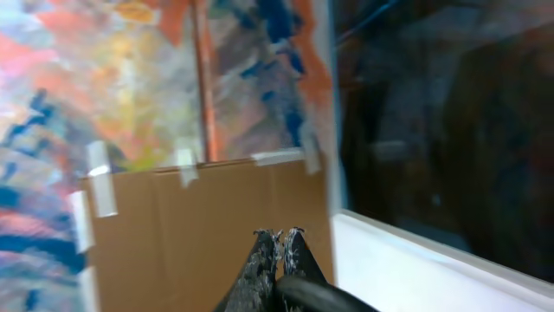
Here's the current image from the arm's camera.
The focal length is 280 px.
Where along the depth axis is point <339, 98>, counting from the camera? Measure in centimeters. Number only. 109.9
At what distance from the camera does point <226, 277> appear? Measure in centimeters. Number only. 96.3
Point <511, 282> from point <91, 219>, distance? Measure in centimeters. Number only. 103.8
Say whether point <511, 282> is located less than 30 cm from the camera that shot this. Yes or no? no
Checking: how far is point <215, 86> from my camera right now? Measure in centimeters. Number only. 95.7
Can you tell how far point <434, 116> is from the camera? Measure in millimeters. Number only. 692
